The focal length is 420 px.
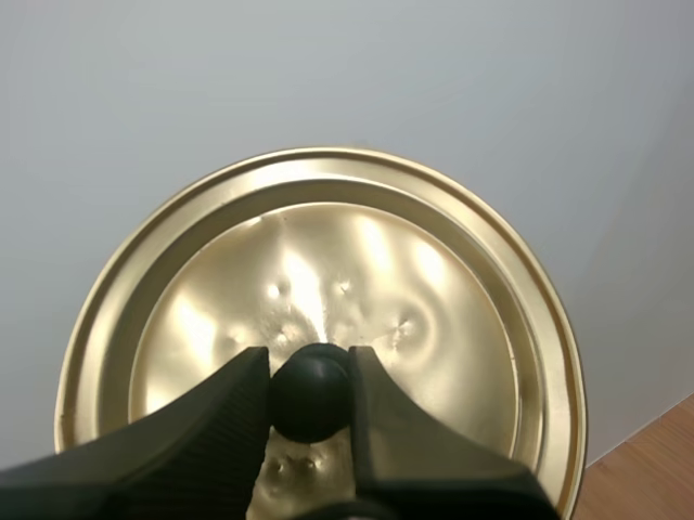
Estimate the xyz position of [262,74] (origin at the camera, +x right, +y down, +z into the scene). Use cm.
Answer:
(-6.2, -12.4, 28.3)

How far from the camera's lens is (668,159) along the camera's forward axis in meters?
0.406

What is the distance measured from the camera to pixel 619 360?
498 mm

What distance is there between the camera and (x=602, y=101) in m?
0.361

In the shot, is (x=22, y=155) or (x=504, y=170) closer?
(x=22, y=155)

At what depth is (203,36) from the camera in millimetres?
267

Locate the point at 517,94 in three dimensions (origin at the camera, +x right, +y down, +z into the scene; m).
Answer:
(0.131, -0.131, 0.337)

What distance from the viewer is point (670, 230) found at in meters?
0.443

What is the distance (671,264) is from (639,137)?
0.168 metres

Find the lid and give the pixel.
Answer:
(435, 302)

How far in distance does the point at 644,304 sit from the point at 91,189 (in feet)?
1.808

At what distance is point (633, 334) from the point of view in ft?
1.602

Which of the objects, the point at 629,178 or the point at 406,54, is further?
the point at 629,178

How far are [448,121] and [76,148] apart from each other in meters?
0.262

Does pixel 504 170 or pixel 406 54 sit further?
pixel 504 170

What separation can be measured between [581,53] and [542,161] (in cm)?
8.9

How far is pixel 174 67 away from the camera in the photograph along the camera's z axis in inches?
10.56

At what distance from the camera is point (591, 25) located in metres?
0.333
